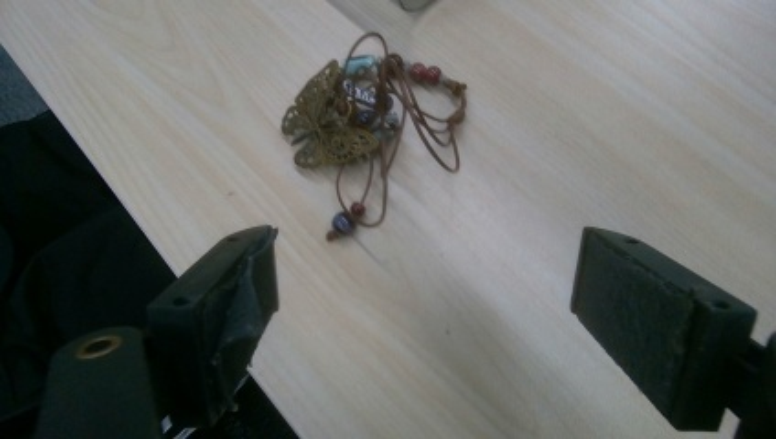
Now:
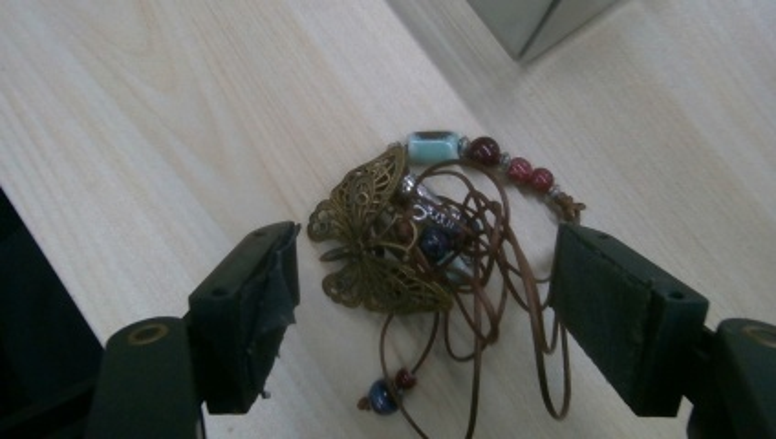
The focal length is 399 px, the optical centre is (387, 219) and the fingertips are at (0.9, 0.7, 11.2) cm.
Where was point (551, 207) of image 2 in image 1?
[445, 92]
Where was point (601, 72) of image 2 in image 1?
[466, 13]
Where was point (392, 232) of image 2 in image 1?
[335, 108]
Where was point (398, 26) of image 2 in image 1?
[331, 9]
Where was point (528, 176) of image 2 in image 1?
[423, 72]
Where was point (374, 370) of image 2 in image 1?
[334, 209]
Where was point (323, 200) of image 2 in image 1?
[289, 107]
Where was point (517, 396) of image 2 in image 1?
[438, 211]
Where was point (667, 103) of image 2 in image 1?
[512, 23]
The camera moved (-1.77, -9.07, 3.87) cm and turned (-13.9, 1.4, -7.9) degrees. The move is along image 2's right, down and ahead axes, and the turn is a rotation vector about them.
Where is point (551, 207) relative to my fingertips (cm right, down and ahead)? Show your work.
Match in image 1: (445, 92)
Lens distortion: small
Without the rotation = (445, 92) rotated by (13.9, -1.4, 7.9) degrees = (467, -15)
Disparity in y = -15 - 207 = -222 px
Pixels from centre = -15 - 219 = -234 px
Depth = (focal length * move down - pixels from centre * move ahead) / disparity = (399 * (-9.07) - (-234) * 3.87) / (-222) = (-3618.93 - (-905.58)) / (-222) = -2713.35 / (-222) = 12.2 cm
Right of the camera = (x - centre x) * depth / focal length = (551 - 387) * 12.2 / 399 = 5.0 cm
Down from the camera = (y - centre y) * depth / focal length = (207 - 219) * 12.2 / 399 = -0.4 cm
Offset = (right, down, depth) - fingertips = (5.0, -0.4, 12.2) - (0.9, 0.7, 11.2) = (4.1, -1.1, 1.0) cm
If I closed now, would that point be between the fingertips? maybe
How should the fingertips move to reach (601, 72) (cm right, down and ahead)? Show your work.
Match in image 1: (466, 13)
Lens distortion: small
Without the rotation = (466, 13) rotated by (13.9, -1.4, 7.9) degrees = (508, -113)
Disparity in y = -113 - 72 = -185 px
Pixels from centre = -113 - 219 = -332 px
Depth = (focal length * move down - pixels from centre * move ahead) / disparity = (399 * (-9.07) - (-332) * 3.87) / (-185) = (-3618.93 - (-1284.84)) / (-185) = -2334.09 / (-185) = 12.6 cm
Right of the camera = (x - centre x) * depth / focal length = (601 - 387) * 12.6 / 399 = 6.8 cm
Down from the camera = (y - centre y) * depth / focal length = (72 - 219) * 12.6 / 399 = -4.6 cm
Offset = (right, down, depth) - fingertips = (6.8, -4.6, 12.6) - (0.9, 0.7, 11.2) = (5.9, -5.3, 1.4) cm
If I closed now, would that point be between the fingertips? no
